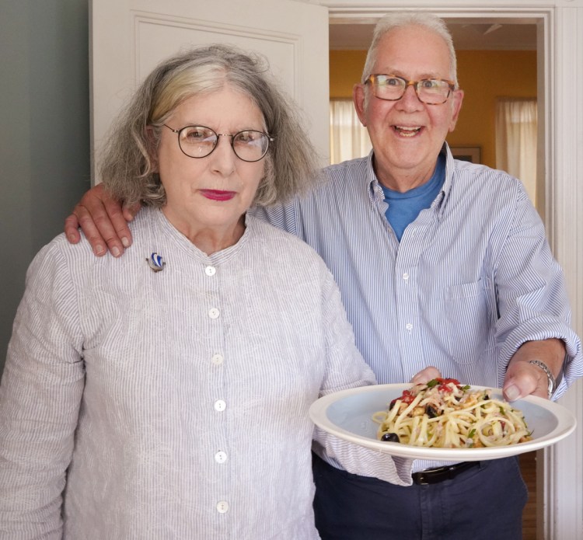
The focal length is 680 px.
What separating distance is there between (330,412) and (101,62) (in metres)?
1.51

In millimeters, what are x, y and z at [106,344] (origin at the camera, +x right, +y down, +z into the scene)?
(-347, 140, 1277)

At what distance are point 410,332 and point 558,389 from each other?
1.30 feet

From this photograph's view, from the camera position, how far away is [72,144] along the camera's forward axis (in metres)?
2.37

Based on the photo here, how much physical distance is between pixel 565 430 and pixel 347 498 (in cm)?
86

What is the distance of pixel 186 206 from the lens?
135 centimetres

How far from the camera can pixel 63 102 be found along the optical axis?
7.55 feet

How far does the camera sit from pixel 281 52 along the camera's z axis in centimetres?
260

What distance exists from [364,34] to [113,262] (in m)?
5.63

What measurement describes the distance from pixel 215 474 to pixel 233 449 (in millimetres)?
56

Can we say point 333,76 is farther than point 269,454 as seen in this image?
Yes

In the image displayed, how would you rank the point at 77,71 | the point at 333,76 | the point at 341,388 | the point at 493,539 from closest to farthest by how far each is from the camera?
the point at 341,388 < the point at 493,539 < the point at 77,71 < the point at 333,76

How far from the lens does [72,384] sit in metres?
1.30

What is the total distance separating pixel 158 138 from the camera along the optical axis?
1.40 meters

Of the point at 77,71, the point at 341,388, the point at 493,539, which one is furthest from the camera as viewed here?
the point at 77,71

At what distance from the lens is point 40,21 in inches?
84.8

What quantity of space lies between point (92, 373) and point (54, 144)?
119cm

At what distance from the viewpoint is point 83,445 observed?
1.34 metres

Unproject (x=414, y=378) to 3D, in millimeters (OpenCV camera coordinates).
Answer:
(272, 238, 1499)

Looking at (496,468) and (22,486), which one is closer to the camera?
(22,486)

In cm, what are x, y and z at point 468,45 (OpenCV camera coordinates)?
(185, -235, 712)

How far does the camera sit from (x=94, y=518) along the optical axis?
1325 millimetres

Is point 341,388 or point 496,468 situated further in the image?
point 496,468
